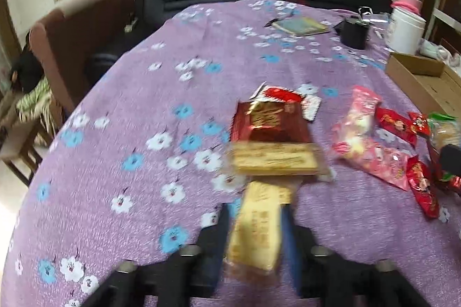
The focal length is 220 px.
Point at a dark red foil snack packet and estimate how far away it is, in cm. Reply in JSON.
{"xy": [258, 121], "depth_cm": 19.2}
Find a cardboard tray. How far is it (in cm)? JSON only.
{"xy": [432, 86], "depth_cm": 28.6}
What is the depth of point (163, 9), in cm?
115.1
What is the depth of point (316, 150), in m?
0.178
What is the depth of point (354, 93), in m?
0.249
